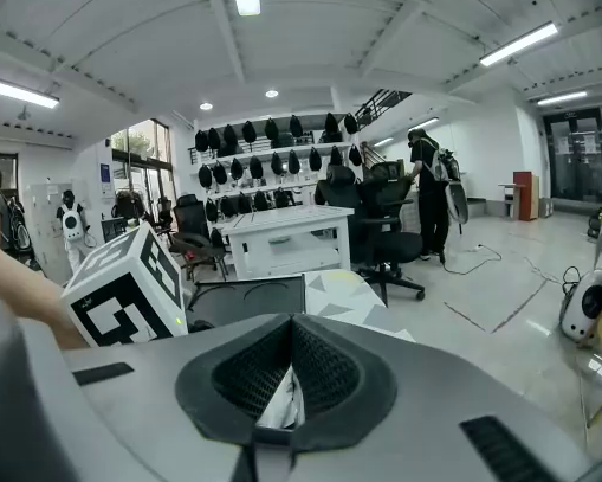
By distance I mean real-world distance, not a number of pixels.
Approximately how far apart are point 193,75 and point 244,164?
1.75 metres

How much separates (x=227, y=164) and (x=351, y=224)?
1601mm

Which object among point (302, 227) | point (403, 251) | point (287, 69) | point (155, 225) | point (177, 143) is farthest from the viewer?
point (177, 143)

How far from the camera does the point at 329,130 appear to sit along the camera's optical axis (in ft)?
6.39

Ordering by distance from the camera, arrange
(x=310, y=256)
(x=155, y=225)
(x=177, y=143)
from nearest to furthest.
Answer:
(x=310, y=256), (x=155, y=225), (x=177, y=143)

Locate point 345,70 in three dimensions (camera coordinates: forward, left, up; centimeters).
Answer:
(215.3, -77.4, 273.4)

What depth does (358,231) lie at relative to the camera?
1430 millimetres

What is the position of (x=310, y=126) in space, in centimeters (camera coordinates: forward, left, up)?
(218.1, -14.5, 157.1)

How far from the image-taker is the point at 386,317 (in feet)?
1.00

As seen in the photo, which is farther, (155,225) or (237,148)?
(155,225)

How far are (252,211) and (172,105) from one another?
234.9 cm

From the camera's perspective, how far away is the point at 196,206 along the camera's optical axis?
2.43m

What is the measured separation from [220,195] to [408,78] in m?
3.79

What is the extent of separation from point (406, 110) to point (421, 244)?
4.64 meters

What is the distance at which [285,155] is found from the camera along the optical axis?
6.615 feet

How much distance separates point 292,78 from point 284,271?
2935mm

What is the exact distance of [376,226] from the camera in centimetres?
109.6

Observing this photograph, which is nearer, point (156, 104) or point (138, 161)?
point (156, 104)

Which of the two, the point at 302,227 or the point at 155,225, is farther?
the point at 155,225

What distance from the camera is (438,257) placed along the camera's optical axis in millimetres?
1810

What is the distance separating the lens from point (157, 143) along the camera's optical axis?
5451mm

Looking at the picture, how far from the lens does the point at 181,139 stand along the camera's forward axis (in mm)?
6744

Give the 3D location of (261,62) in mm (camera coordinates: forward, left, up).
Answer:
(1847, 535, 2576)
